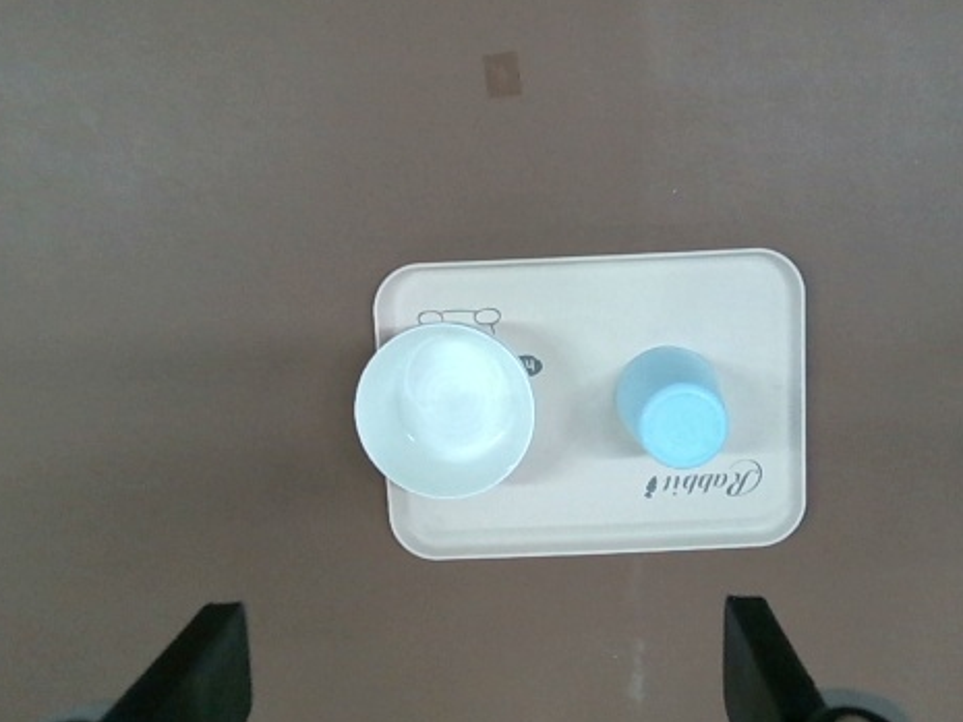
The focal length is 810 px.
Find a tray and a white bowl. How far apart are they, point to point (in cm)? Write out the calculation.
Tray: at (587, 493), depth ≈ 59.4 cm
White bowl: at (444, 396), depth ≈ 57.2 cm
Gap in the image plane ≈ 12.7 cm
Depth gap = 59.4 - 57.2 = 2.2 cm
Straight-line distance = √(gap in the image plane² + depth gap²) = √(12.7² + 2.2²) = 12.9 cm
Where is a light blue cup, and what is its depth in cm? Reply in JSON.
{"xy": [669, 400], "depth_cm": 48.9}
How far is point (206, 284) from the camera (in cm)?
57.9
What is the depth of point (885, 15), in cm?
55.1
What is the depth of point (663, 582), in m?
0.603
